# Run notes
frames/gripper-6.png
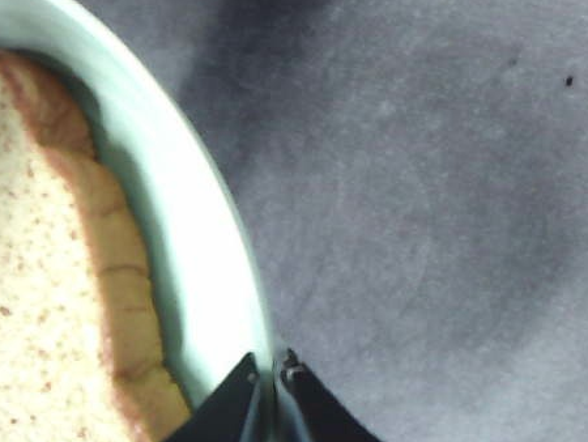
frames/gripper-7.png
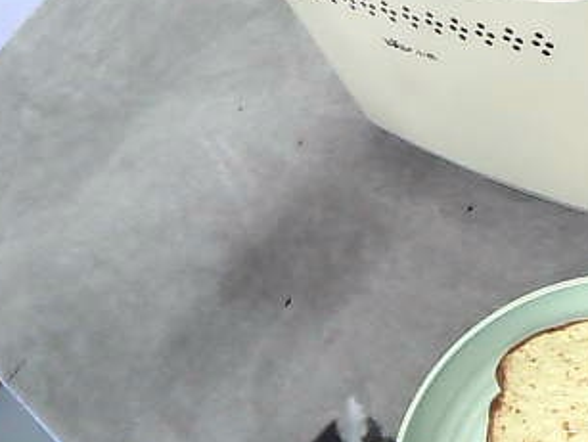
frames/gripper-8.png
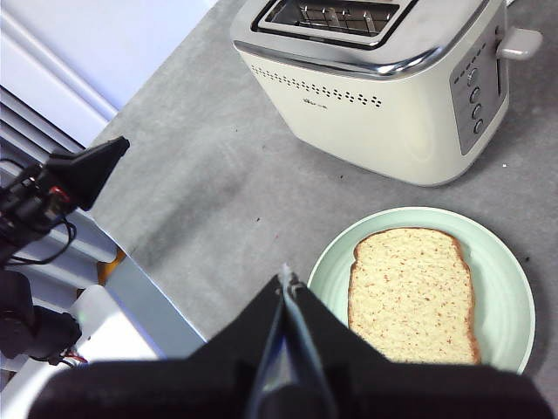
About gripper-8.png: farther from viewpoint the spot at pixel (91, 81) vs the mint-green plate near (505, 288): the spot at pixel (91, 81)
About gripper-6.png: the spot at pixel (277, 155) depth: 11.6 inches
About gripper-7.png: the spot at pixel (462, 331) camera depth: 17.5 inches
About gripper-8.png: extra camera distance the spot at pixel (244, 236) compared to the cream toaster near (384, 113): 6.9 inches
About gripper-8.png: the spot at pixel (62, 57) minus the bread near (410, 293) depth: 33.0 inches
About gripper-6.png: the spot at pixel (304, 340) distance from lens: 11.1 inches
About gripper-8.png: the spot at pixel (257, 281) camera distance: 18.4 inches
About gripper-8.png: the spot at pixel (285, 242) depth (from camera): 18.8 inches
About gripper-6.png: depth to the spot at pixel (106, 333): 5.8 inches
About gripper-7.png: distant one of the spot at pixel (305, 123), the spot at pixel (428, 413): the spot at pixel (305, 123)
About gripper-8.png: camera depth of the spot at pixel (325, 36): 13.3 inches
